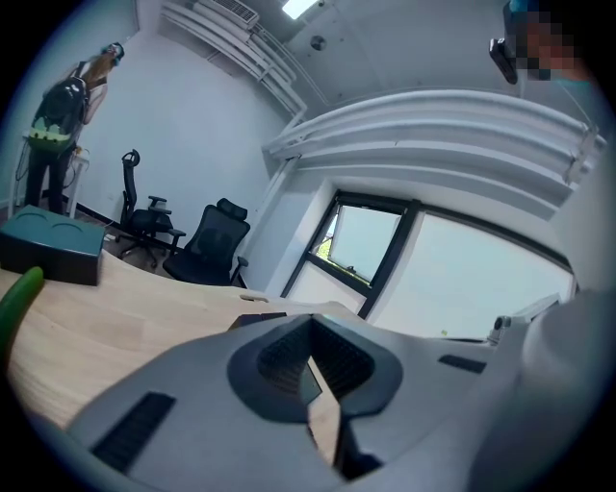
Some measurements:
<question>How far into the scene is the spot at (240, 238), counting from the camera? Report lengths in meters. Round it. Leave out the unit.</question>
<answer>1.38</answer>
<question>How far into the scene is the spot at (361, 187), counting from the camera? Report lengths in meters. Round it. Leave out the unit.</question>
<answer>1.35</answer>
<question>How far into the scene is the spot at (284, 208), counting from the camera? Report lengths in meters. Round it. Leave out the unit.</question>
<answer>1.80</answer>
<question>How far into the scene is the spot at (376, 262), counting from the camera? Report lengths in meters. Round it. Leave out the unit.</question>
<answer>1.32</answer>
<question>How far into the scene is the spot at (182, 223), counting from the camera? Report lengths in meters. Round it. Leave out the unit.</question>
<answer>1.52</answer>
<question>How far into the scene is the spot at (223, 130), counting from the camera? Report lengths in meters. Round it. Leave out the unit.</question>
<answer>1.44</answer>
